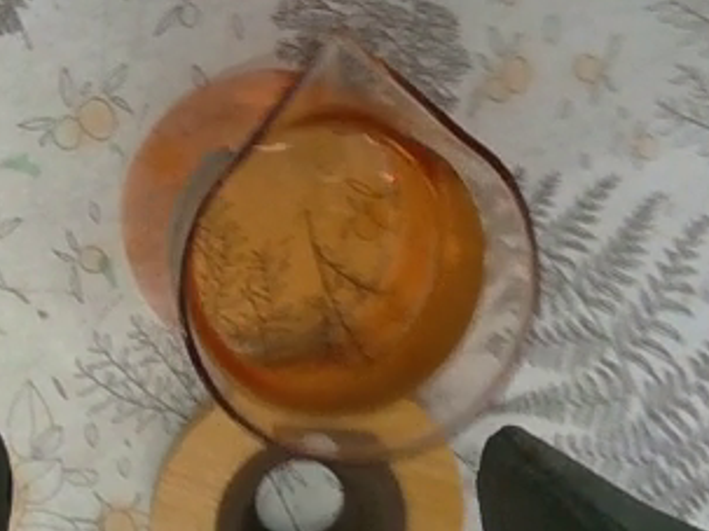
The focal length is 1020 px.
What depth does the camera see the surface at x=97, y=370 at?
~0.317m.
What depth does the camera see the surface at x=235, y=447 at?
~0.306m.
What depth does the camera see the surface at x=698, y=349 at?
~0.365m.
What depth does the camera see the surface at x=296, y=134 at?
~0.316m.
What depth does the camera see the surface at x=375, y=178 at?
~0.329m.
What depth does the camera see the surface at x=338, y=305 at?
~0.332m.
